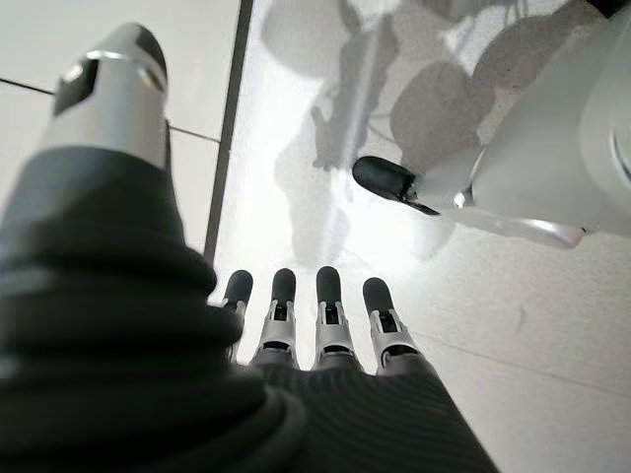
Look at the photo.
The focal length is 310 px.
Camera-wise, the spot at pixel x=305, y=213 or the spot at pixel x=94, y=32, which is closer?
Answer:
the spot at pixel x=94, y=32
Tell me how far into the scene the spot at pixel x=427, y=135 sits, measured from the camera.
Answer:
~22.4 inches
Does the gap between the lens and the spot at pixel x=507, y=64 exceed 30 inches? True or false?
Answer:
false
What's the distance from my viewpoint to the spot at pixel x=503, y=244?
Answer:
~22.8 inches
